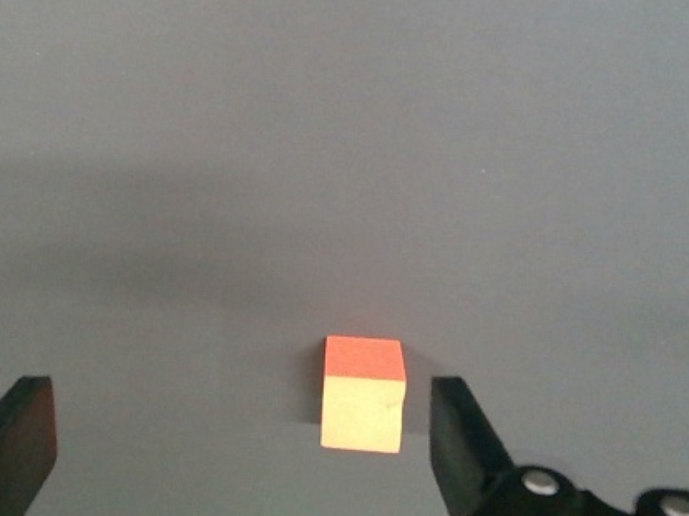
Tell me the width of the orange block in the real world. Roughly is fine.
6 cm
Give me the depth of the orange block. Roughly is fine.
47 cm
how long is the thing, the orange block
Roughly is fine.
8 cm
